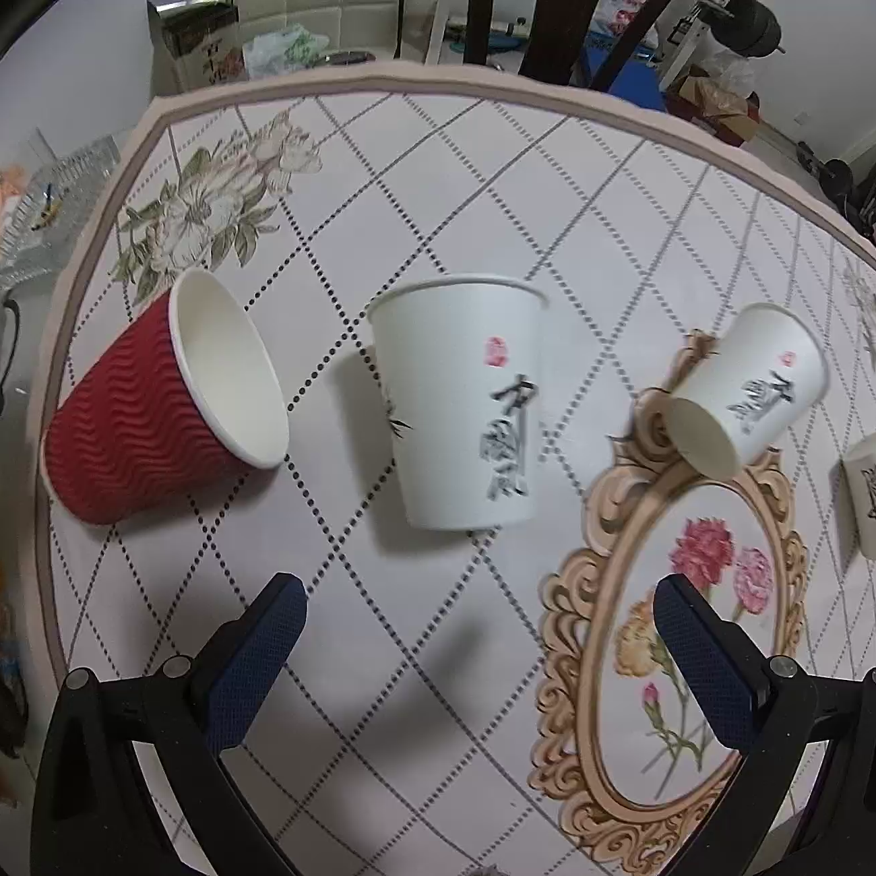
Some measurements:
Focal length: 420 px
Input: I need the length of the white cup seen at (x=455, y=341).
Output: 8.8 cm.
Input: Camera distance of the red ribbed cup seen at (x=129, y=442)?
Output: 10.6 cm.
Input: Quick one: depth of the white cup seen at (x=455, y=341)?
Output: 13.6 cm.
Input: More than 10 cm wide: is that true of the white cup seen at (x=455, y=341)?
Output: No.
